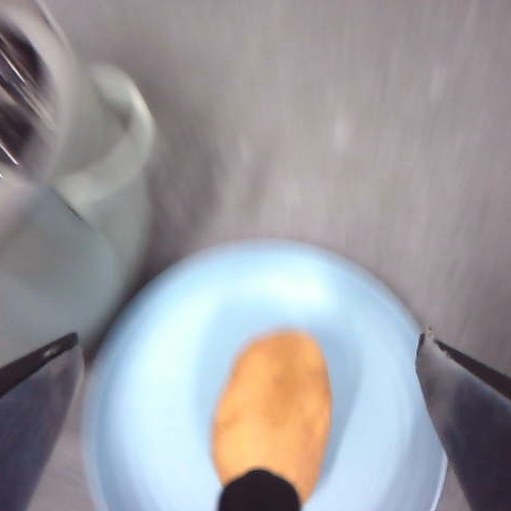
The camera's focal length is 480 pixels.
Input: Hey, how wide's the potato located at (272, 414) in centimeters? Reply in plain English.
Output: Looks like 5.7 cm.
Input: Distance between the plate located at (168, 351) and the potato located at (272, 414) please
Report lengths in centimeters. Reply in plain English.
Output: It comes to 9.9 cm.
